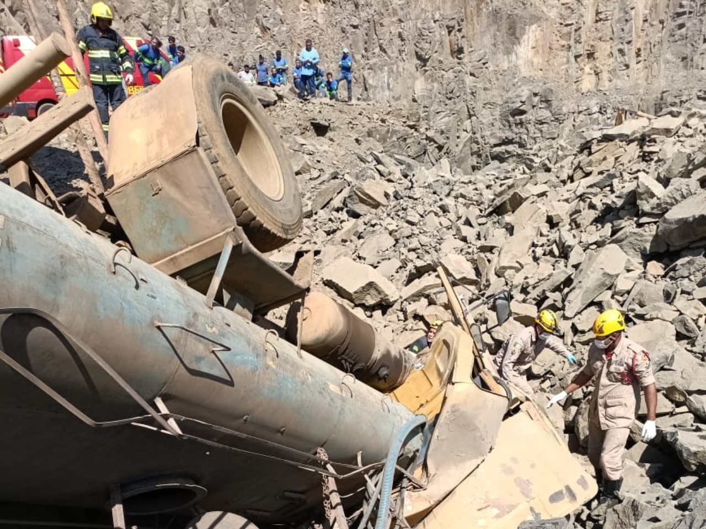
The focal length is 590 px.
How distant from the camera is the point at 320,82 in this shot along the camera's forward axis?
16.6 metres

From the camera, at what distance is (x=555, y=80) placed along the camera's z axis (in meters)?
20.6

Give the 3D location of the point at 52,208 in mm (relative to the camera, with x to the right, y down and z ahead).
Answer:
(-1164, -217, 2293)

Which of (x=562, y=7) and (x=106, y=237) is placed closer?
(x=106, y=237)

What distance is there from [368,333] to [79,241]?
2.25 meters

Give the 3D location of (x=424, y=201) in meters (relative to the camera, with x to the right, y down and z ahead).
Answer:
(1.16, -1.02, 9.62)

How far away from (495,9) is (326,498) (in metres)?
20.5

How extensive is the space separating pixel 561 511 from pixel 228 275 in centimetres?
240

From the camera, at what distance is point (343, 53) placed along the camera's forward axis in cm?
1697

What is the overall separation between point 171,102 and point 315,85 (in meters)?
13.9

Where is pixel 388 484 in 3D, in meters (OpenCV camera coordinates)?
(0.17, 1.08, 2.91)

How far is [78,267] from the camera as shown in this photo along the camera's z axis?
1771 millimetres

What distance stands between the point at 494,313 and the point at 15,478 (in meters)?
5.57

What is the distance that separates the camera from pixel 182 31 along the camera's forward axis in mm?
20266

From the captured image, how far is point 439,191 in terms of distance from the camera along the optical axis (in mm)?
10508

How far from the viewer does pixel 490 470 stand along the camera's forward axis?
351 centimetres

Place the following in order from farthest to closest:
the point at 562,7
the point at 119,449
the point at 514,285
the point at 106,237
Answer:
the point at 562,7 > the point at 514,285 > the point at 106,237 > the point at 119,449

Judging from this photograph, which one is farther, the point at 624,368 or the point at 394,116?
the point at 394,116

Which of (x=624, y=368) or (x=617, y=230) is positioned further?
(x=617, y=230)

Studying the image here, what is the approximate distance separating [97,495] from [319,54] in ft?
64.5

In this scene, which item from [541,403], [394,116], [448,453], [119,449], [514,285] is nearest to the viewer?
[119,449]

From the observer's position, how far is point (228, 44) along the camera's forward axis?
2039cm

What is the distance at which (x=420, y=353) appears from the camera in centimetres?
492
